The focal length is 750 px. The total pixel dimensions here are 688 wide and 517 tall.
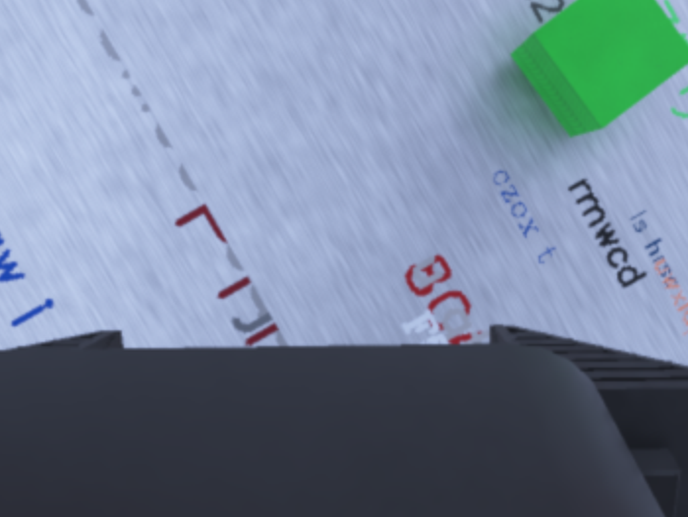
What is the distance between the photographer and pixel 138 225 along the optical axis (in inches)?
12.37

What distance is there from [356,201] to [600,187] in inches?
4.05

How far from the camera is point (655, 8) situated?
25.9 cm

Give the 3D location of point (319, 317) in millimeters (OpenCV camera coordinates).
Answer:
(-10, 25, 316)

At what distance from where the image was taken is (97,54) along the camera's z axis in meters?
0.309

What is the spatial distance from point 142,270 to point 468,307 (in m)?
0.137

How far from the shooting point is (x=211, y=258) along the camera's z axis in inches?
12.39

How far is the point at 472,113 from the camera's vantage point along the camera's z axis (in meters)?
0.306

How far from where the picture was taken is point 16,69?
0.310m

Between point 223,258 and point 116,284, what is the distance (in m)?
0.045

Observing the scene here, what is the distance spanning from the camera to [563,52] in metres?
0.261

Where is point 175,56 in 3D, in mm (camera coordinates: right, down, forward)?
(-69, -83, 308)

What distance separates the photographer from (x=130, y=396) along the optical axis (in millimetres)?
84

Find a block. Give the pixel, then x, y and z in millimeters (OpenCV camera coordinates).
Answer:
(602, 54), at (93, -74, 261)
